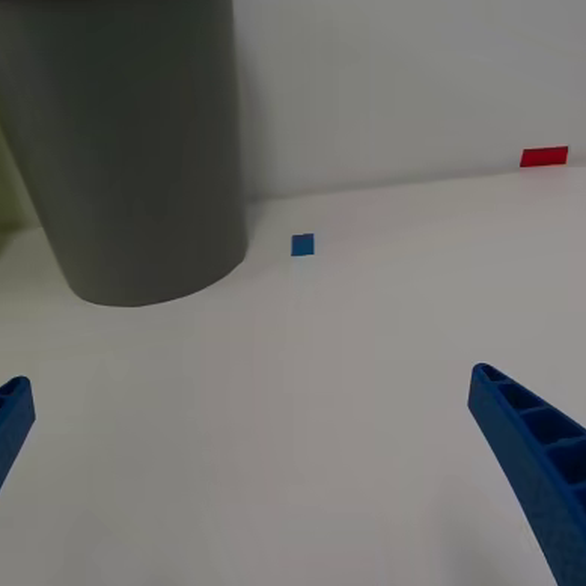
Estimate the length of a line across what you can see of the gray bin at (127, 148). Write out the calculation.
Actual span ≈ 16.6 cm
Edges: (14, 158), (240, 124)
Span in the image = √((240 − 14)² + (158 − 124)²) = 229 px
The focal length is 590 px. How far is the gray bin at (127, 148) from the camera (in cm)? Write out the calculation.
Depth = focal length × actual span / span in the image = 590 × 16.6 / 229 = 42.8 cm
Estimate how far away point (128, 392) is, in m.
0.359
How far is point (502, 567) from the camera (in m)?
0.233
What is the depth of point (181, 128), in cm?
39.9
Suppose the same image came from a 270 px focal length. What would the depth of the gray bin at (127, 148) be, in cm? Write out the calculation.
Depth = focal length × actual span / span in the image = 270 × 16.6 / 229 = 19.6 cm
